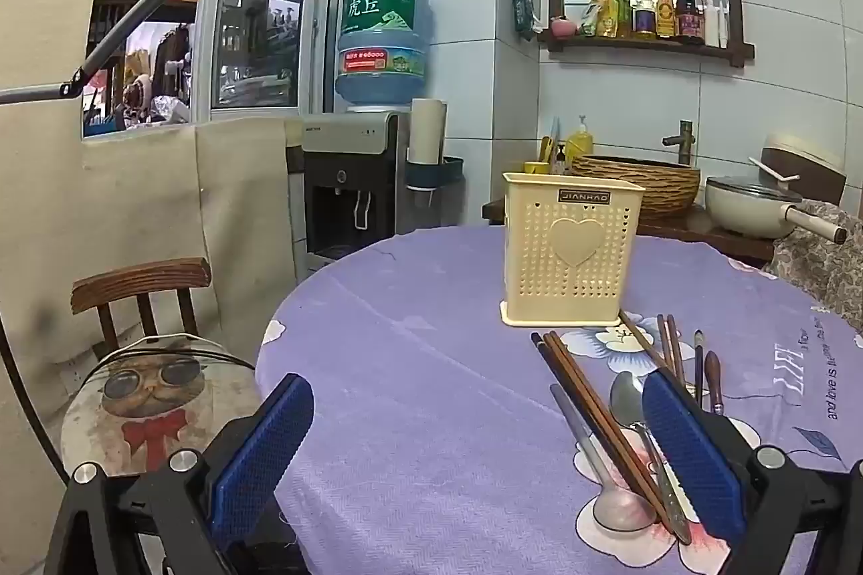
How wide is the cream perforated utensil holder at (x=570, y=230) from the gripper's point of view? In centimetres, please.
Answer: 13.2 centimetres.
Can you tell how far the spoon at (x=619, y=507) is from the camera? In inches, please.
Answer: 7.9 inches.
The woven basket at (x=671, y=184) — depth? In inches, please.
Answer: 37.7 inches.
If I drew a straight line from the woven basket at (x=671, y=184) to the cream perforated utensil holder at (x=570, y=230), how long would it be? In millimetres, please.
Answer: 706 millimetres.
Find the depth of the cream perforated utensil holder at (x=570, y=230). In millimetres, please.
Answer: 399 millimetres.
